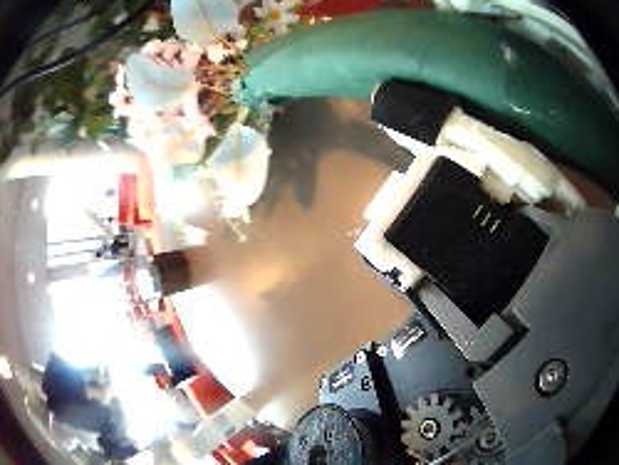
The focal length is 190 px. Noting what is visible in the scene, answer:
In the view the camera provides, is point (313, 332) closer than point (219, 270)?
Yes

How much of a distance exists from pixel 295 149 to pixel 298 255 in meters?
0.148

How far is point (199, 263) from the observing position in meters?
0.398

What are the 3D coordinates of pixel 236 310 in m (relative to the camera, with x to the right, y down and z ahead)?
(-0.146, 0.156, 0.340)

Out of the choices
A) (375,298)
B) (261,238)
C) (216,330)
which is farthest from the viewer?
(216,330)

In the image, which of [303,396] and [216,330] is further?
[216,330]

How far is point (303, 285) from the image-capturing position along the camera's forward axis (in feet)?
0.837

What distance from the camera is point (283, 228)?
26.5cm

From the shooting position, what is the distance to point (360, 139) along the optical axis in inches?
7.89

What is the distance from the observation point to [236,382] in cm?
38.2

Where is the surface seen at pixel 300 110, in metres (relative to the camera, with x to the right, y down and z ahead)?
(-0.012, -0.174, 0.237)

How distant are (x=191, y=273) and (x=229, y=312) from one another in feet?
0.542

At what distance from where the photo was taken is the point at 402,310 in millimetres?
188

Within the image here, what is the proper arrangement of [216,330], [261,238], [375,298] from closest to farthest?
[375,298], [261,238], [216,330]

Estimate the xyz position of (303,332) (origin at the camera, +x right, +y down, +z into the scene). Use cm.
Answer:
(-0.9, 15.2, 26.0)

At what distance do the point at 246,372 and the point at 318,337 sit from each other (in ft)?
0.833

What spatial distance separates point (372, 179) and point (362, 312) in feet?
0.519

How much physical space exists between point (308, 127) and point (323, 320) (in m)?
0.264

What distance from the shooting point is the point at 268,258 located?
28.4cm

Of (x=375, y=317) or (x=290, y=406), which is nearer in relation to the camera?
(x=375, y=317)

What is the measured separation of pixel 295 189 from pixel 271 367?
0.329m

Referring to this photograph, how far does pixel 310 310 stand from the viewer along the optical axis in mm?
251

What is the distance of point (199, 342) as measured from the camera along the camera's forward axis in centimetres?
46.2
